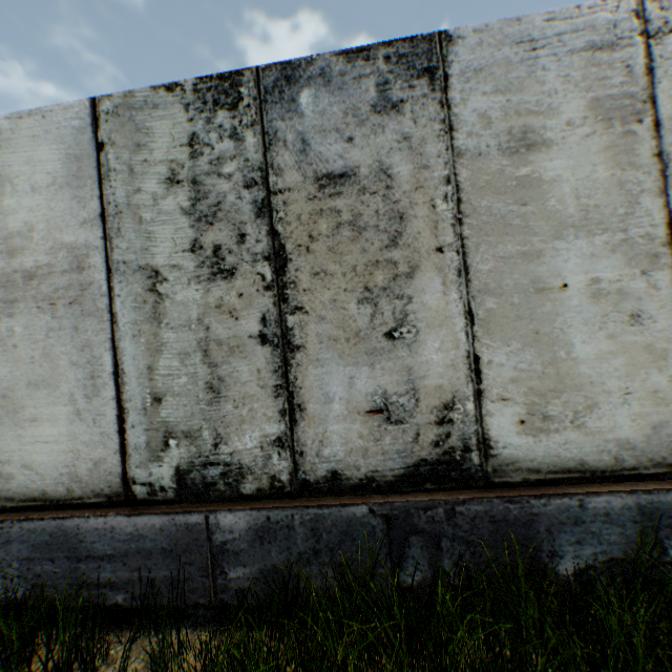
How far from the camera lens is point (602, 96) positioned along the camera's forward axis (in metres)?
2.08

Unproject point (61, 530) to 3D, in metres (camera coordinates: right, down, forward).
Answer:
(-1.96, 1.39, 2.39)

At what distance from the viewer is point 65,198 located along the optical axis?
247cm

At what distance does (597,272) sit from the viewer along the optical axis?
207cm

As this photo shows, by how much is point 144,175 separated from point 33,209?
907 mm

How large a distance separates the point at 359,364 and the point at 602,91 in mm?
2270

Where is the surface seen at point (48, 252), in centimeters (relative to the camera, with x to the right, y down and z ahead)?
(-212, -62, 248)

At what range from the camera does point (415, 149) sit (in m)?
2.20

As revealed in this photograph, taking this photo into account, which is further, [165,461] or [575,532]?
[165,461]

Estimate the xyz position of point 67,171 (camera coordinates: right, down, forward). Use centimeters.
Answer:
(-197, -121, 247)

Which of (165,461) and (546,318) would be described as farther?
(165,461)

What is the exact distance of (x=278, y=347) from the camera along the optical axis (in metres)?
2.28

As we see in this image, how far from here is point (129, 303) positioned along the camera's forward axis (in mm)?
2402

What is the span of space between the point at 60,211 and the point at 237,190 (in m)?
1.36

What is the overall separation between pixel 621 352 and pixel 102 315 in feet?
11.3

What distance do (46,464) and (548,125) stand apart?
163 inches

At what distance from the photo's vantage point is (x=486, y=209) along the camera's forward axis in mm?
2146

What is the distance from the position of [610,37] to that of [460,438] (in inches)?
105

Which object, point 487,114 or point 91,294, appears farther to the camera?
point 91,294

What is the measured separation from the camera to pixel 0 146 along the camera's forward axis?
2529 millimetres

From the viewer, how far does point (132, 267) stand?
7.88 ft
